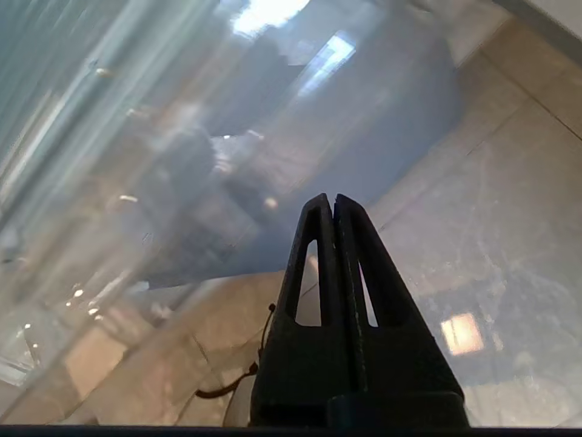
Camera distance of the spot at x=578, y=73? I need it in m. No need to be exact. About 0.93 metres
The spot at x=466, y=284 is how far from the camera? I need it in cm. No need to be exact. About 100 centimetres
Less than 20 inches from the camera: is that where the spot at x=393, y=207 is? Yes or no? No
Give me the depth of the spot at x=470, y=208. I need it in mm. About 1021 millimetres
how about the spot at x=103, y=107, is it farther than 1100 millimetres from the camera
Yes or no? No
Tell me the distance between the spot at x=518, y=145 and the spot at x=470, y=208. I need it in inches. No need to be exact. About 8 inches
